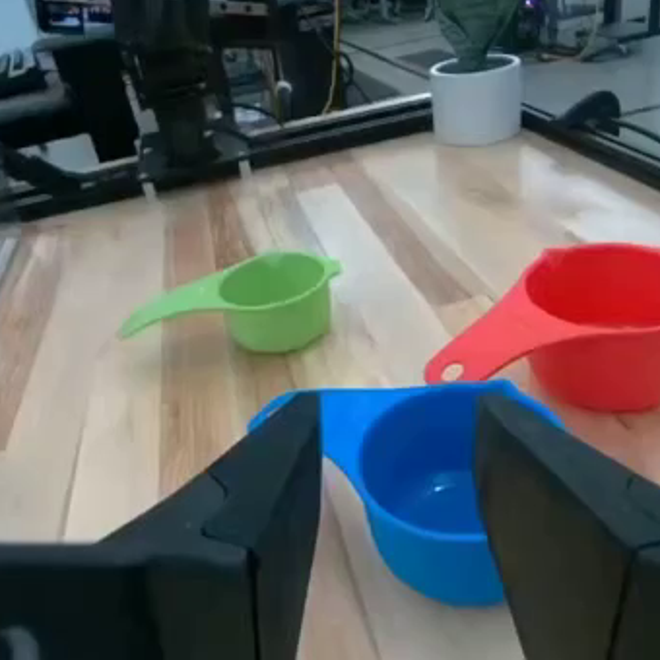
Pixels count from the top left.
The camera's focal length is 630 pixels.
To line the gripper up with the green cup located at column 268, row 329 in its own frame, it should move 0.053 m to the left and 0.078 m down.
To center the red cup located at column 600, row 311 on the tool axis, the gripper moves 0.123 m to the right and 0.056 m down.
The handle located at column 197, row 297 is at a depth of 0.370 m.
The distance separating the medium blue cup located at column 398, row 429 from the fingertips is 0.145 m.
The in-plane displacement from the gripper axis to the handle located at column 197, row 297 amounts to 0.096 m to the left and 0.065 m down.
